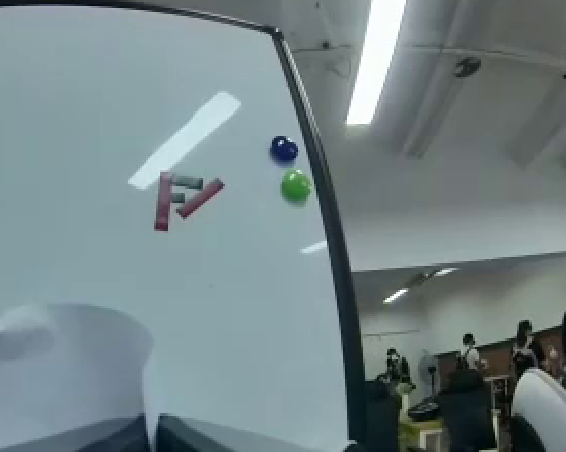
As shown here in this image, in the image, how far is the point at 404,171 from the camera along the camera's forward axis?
3.97 metres

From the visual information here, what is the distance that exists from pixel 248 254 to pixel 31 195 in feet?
0.61

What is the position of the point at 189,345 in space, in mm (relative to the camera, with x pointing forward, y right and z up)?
(201, -62, -85)

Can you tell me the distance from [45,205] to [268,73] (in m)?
0.32

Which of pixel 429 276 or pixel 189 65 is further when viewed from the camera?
pixel 429 276

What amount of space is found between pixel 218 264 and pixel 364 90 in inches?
87.56

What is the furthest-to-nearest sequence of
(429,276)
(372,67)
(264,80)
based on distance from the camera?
(429,276) > (372,67) > (264,80)

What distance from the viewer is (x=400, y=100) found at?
3360 mm

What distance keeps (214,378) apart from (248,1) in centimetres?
284.1

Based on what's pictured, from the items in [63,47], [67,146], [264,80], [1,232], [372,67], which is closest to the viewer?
[1,232]

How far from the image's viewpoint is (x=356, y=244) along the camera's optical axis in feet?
11.81

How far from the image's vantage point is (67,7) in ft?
1.03

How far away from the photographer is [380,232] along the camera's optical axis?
12.041 feet

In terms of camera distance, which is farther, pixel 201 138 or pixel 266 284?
pixel 201 138

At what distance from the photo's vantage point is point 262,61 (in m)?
0.41

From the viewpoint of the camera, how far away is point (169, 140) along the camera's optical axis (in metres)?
0.27

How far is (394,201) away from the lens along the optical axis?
150.08 inches

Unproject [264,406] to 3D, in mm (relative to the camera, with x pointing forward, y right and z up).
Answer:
(210, -6, -132)

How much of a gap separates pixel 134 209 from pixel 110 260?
49 mm

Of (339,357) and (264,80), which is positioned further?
(264,80)

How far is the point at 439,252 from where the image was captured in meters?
3.63

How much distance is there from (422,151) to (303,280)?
4.12m

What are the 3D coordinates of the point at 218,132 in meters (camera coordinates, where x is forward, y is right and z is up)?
(0.307, -0.061, 0.096)
